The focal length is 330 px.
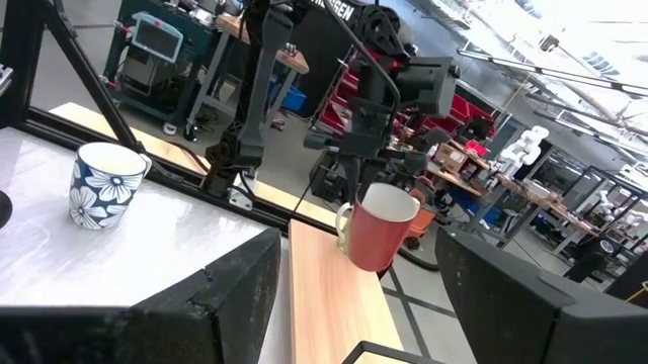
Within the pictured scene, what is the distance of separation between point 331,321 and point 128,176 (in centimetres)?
35.3

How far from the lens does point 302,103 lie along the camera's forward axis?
155.93 inches

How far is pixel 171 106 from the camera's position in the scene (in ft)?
8.909

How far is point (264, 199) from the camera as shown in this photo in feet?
2.429

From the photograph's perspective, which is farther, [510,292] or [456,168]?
[456,168]

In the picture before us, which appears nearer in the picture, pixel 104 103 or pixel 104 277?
pixel 104 277

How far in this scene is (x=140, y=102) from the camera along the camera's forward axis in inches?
100.10

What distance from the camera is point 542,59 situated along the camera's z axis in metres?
4.437

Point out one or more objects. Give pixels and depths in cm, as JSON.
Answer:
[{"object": "dark pink-red mug", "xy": [383, 241], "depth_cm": 50.1}]

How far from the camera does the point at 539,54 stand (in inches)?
174.21

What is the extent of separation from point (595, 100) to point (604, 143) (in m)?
0.609

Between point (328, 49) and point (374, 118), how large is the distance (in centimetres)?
355.9

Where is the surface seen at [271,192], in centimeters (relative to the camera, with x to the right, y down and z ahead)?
(-13.3, 2.1, 81.4)

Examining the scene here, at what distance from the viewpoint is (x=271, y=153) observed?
3.307 meters

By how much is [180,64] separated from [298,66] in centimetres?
88.4

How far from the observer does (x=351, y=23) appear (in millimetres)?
479

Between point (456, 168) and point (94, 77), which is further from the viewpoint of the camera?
point (456, 168)

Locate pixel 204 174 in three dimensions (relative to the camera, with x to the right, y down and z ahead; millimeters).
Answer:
(-262, -21, 704)
